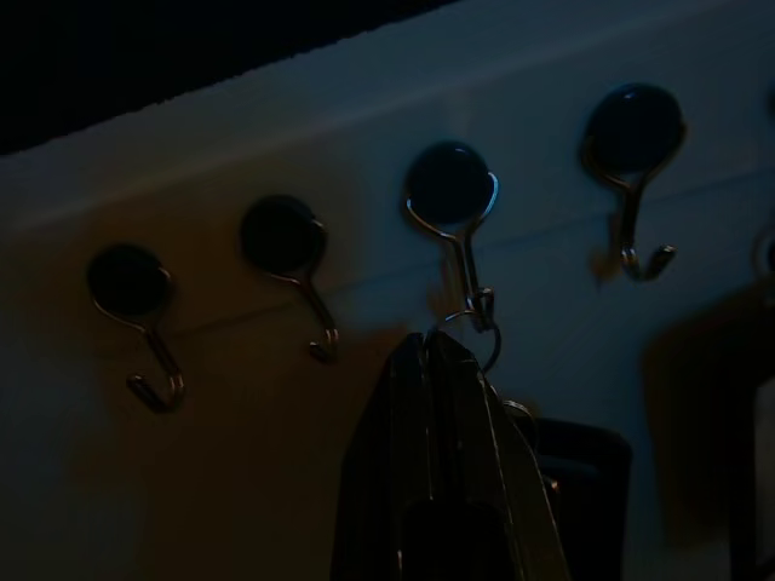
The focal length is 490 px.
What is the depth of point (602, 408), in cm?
13.9
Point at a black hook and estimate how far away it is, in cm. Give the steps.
Location: (636, 130)
Opposite edges: (623, 267), (638, 83)
Size in the image = sqrt((638 - 623)^2 + (267 - 83)^2) = 185 px
Physical size ≈ 4.1 cm
Distance from the camera = focal length * physical size / size in the image = 490 * 4.1 / 185 = 10.9 cm
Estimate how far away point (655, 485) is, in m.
0.152
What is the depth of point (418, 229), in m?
0.114
